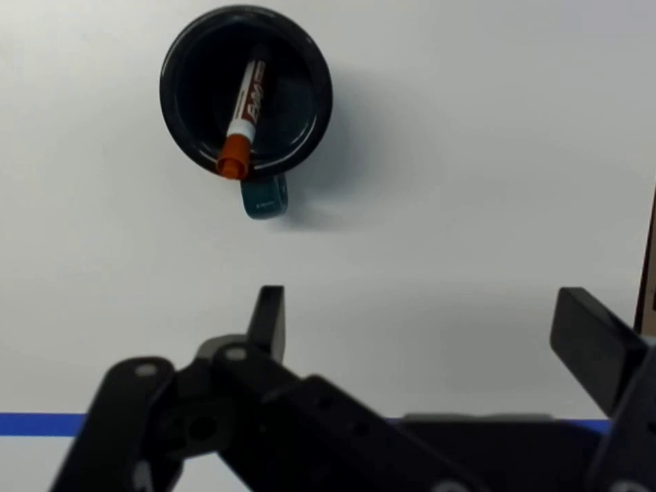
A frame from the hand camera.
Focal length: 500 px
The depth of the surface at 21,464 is 46.0 centimetres.
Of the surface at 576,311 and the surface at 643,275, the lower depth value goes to the surface at 576,311.
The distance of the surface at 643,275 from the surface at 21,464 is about 58.2 centimetres.
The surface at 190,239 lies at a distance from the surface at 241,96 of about 14.1 centimetres.
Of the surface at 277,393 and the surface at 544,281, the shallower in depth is the surface at 277,393.
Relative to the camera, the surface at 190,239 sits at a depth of 41.2 centimetres.
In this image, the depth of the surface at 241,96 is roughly 31.9 centimetres.
